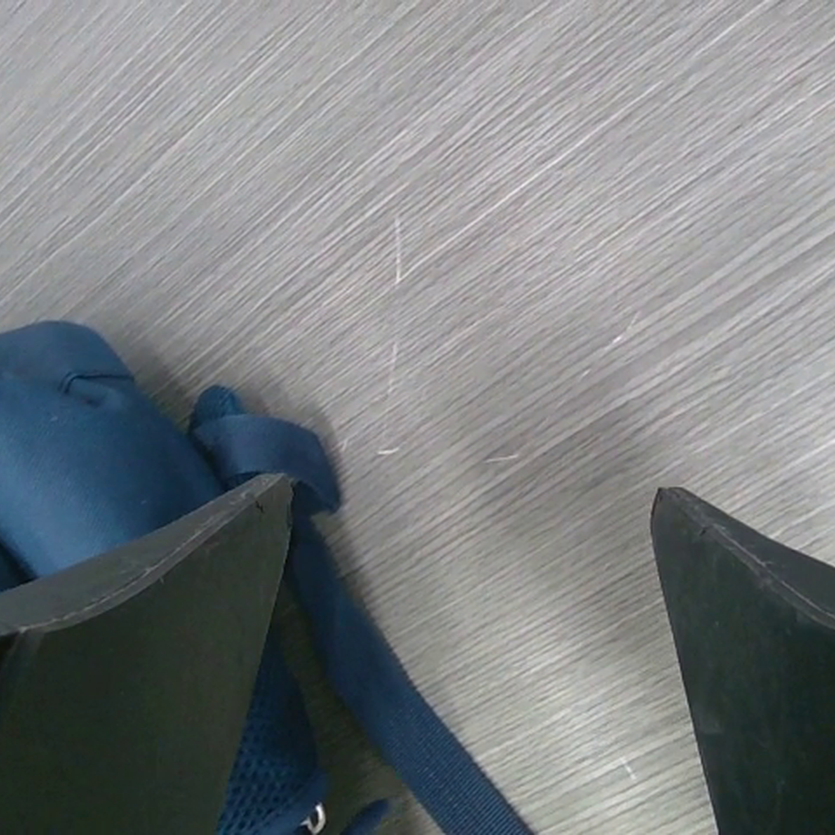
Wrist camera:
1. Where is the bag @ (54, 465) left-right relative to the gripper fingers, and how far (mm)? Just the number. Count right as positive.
-136
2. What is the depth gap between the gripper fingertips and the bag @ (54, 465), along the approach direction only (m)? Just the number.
0.046
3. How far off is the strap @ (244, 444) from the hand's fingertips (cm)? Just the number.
13.9
